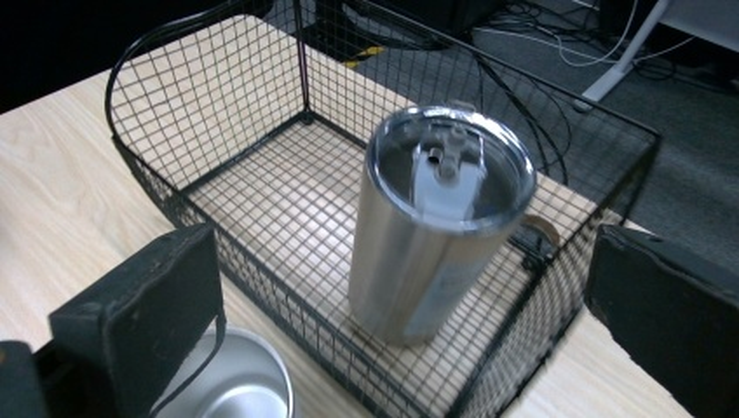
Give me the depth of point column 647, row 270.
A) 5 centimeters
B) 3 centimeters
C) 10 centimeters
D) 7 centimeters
D) 7 centimeters
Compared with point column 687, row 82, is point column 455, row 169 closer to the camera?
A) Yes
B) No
A) Yes
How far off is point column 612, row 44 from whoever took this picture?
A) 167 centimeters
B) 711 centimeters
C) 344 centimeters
A) 167 centimeters
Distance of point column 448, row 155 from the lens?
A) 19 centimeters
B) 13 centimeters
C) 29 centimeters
A) 19 centimeters
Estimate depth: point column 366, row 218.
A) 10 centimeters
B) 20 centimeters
B) 20 centimeters
